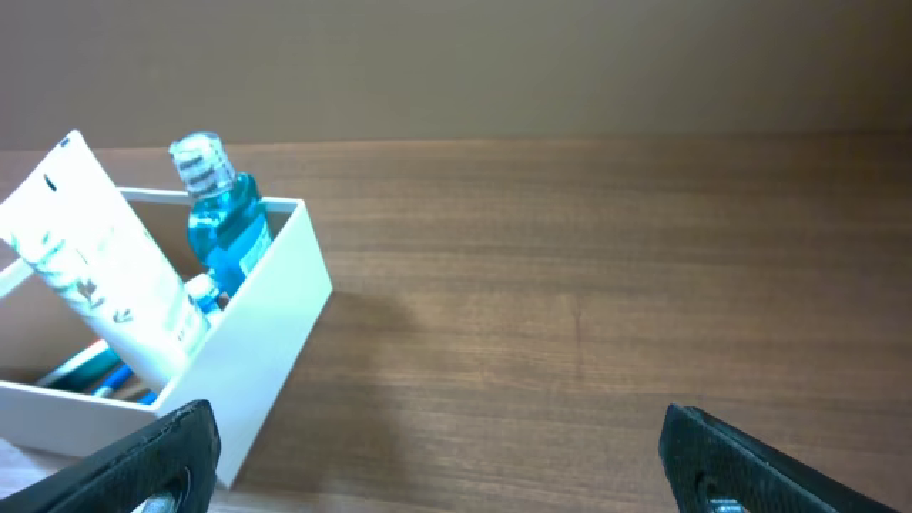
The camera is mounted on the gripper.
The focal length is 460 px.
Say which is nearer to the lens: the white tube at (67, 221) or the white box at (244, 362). The white tube
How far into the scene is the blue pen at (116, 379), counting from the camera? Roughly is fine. 35 cm
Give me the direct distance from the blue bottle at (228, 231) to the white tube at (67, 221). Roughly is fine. 11 cm
